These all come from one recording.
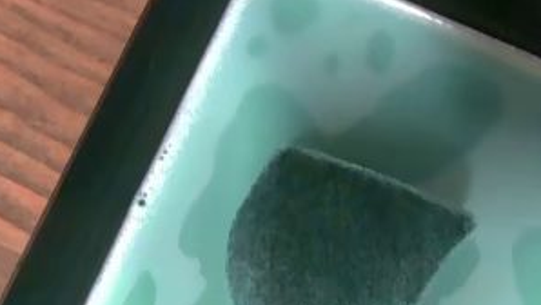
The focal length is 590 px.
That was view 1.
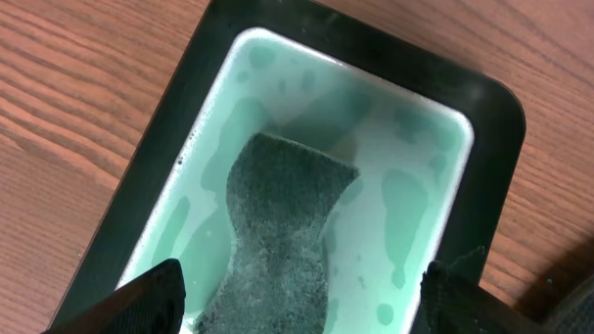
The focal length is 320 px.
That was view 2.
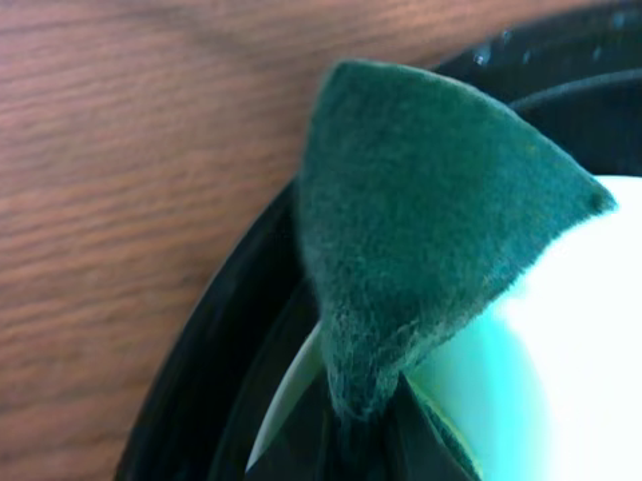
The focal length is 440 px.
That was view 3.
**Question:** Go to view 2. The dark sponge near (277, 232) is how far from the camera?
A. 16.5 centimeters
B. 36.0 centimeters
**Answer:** A

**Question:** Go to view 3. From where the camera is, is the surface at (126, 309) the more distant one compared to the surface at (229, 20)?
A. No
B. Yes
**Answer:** A

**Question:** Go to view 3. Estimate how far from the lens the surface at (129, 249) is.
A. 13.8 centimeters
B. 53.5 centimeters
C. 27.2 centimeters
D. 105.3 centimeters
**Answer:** A

